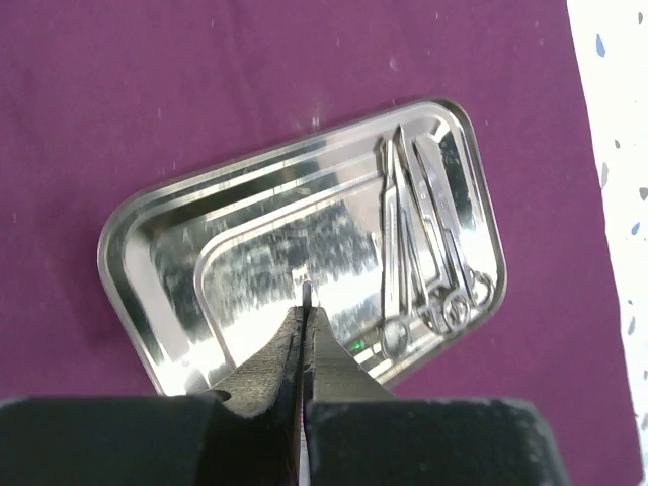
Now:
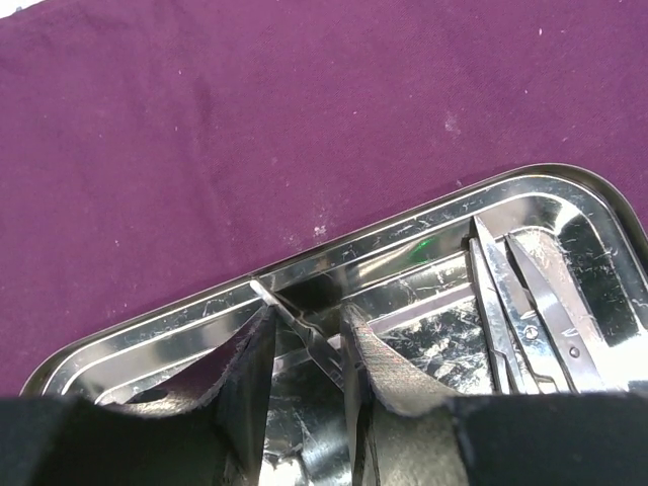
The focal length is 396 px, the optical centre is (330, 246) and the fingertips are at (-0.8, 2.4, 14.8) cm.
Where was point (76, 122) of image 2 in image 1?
out of view
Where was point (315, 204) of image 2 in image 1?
[312, 103]
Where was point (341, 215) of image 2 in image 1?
[329, 113]
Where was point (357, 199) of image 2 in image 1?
[338, 105]
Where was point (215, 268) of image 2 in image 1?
[247, 139]
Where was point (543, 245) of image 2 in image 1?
[431, 146]
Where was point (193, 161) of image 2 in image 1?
[227, 54]
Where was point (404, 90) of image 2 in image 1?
[368, 33]
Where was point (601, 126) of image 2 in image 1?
[461, 81]
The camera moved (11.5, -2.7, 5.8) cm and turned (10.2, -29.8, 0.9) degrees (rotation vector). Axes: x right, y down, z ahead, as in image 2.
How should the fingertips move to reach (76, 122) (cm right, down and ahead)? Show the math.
In image 1: out of view, so can't triangulate
Estimated depth ≈ 17.0 cm
Right of the camera ≈ -11.1 cm
Down from the camera ≈ -5.4 cm
Offset = (right, down, depth) - fingertips = (-11.1, -5.4, 17.0) - (-0.8, 2.4, 14.8) = (-10.3, -7.8, 2.2) cm
Would the fingertips close on that exact spot? no
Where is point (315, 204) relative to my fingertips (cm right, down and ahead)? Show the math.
In image 1: (312, 103)
Lens distortion: small
Without the rotation = (312, 103) rotated by (-10.2, 29.8, -0.9) degrees = (527, 167)
Disparity in x = 527 - 315 = 212 px
Pixels from centre = 527 - 330 = 197 px
Depth = (focal length × move right - pixels from centre × move ahead) / disparity = (396 × 11.5 - 197 × 5.8) / 212 = (4554 - 1142.6) / 212 = 3411.4 / 212 = 16.1 cm
Right of the camera = (x - centre x) × depth / focal length = (315 - 330) × 16.1 / 396 = -0.6 cm
Down from the camera = (y - centre y) × depth / focal length = (204 - 246) × 16.1 / 396 = -1.7 cm
Offset = (right, down, depth) - fingertips = (-0.6, -1.7, 16.1) - (-0.8, 2.4, 14.8) = (0.2, -4.1, 1.3) cm
Would the fingertips close on that exact spot? no
